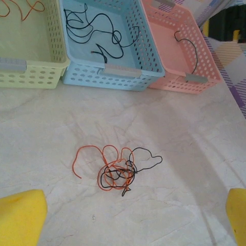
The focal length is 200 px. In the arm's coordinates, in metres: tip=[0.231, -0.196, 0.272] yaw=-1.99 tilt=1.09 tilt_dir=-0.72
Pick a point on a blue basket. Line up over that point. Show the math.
Blue basket: at (127, 77)
Where the gripper would land: (47, 233)
Error right in the image: about 0.088 m
Error up in the image: about 0.280 m
Image right, in the arm's axes = (cos(yaw), sin(yaw)) = (cos(-1.99), sin(-1.99)) = (-0.407, -0.913)
Image up, in the arm's axes = (-sin(yaw), cos(yaw)) = (0.913, -0.407)
Move = error right * image right + error up * image up = 0.088 * (-0.407, -0.913) + 0.280 * (0.913, -0.407) = (0.220, -0.194) m
New position = tip + move = (0.231, -0.196) + (0.220, -0.194) = (0.451, -0.390) m
Distance to move = sqrt(0.220^2 + (-0.194)^2) = 0.293 m
Lined up before the move (within 0.02 m)? 0.293 >= 0.02, so no
